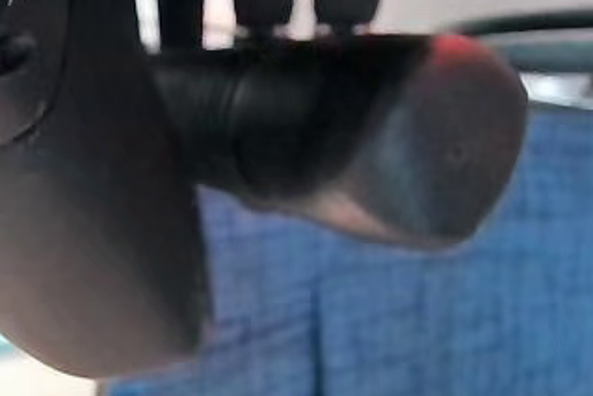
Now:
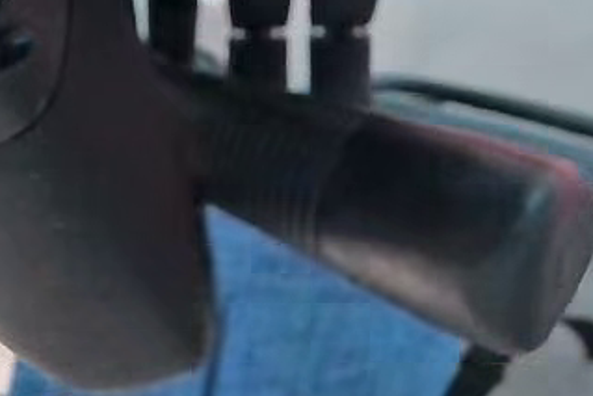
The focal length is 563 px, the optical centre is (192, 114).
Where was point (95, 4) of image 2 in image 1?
on the gripper
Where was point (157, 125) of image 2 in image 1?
on the gripper
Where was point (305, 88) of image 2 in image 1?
hidden
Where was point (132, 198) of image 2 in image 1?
on the gripper
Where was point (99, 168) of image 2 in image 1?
on the gripper
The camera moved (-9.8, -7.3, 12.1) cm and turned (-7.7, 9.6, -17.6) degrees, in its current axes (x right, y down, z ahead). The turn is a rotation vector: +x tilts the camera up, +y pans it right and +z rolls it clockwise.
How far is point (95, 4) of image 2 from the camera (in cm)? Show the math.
Same point in image 1: it moves with the camera, so can't triangulate
Depth ≈ 6.5 cm
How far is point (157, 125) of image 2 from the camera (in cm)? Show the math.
Same point in image 1: it moves with the camera, so can't triangulate
Depth ≈ 7.8 cm
